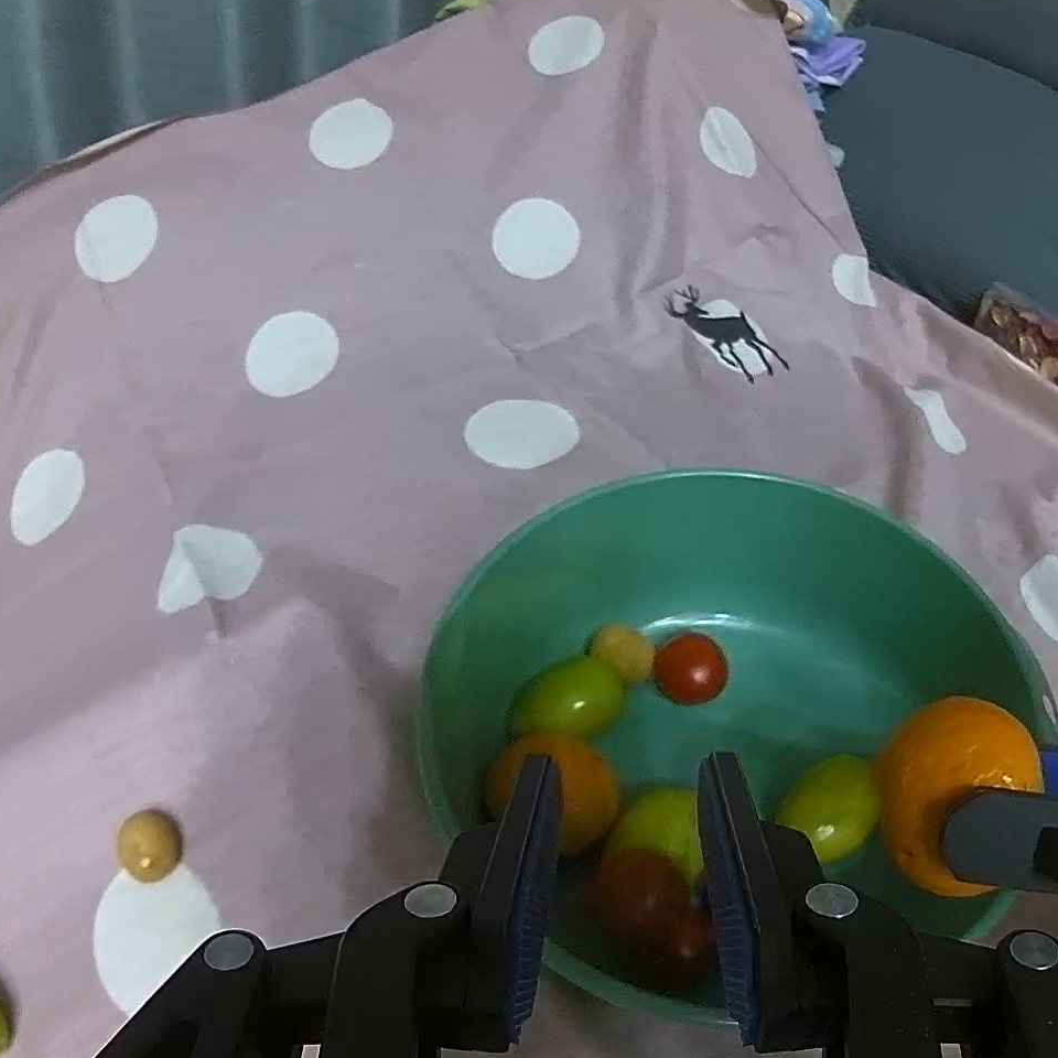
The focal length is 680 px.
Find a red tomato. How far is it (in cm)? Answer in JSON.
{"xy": [689, 671], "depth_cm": 27.4}
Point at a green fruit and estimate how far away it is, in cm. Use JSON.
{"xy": [835, 806], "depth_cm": 22.5}
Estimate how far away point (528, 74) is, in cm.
44.1
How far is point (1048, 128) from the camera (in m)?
0.502
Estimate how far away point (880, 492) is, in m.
0.405
